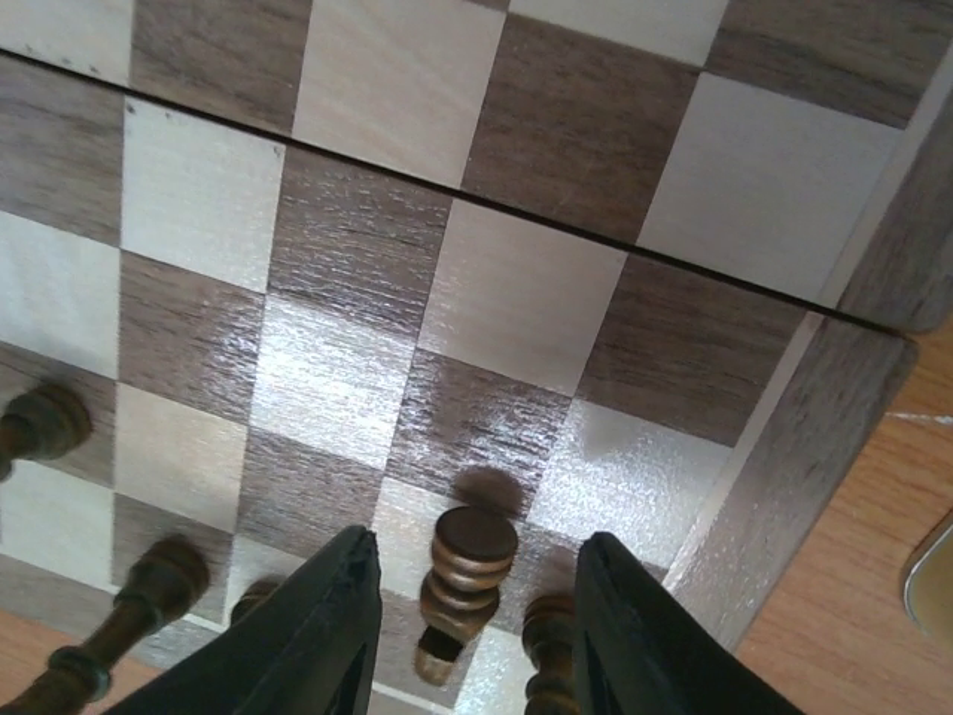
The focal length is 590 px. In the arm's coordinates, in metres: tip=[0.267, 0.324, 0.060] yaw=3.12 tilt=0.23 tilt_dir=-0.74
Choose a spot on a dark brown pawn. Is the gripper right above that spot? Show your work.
Dark brown pawn: at (547, 624)
Where the gripper would land: (504, 481)
Error right in the image ≈ 0.010 m
Error up in the image ≈ -0.031 m
Image right, in the arm's axes = (cos(yaw), sin(yaw)) = (cos(3.12), sin(3.12)) = (-1.000, 0.022)
Image up, in the arm's axes = (-sin(yaw), cos(yaw)) = (-0.022, -1.000)
Move = error right * image right + error up * image up = 0.010 * (-1.000, 0.022) + (-0.031) * (-0.022, -1.000) = (-0.009, 0.031) m
Goal = tip + move = (0.267, 0.324) + (-0.009, 0.031) = (0.258, 0.355) m
Distance to move = sqrt((-0.009)^2 + 0.031^2) = 0.032 m
Lined up (within 0.02 m)? 0.032 >= 0.02, so no
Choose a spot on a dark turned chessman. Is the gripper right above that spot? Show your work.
Dark turned chessman: at (167, 580)
Where the gripper would land: (504, 481)
Error right in the image ≈ -0.075 m
Error up in the image ≈ -0.028 m
Image right, in the arm's axes = (cos(yaw), sin(yaw)) = (cos(3.12), sin(3.12)) = (-1.000, 0.022)
Image up, in the arm's axes = (-sin(yaw), cos(yaw)) = (-0.022, -1.000)
Move = error right * image right + error up * image up = -0.075 * (-1.000, 0.022) + (-0.028) * (-0.022, -1.000) = (0.076, 0.026) m
Goal = tip + move = (0.267, 0.324) + (0.076, 0.026) = (0.343, 0.350) m
Distance to move = sqrt(0.076^2 + 0.026^2) = 0.080 m
Lined up (within 0.02 m)? 0.080 >= 0.02, so no
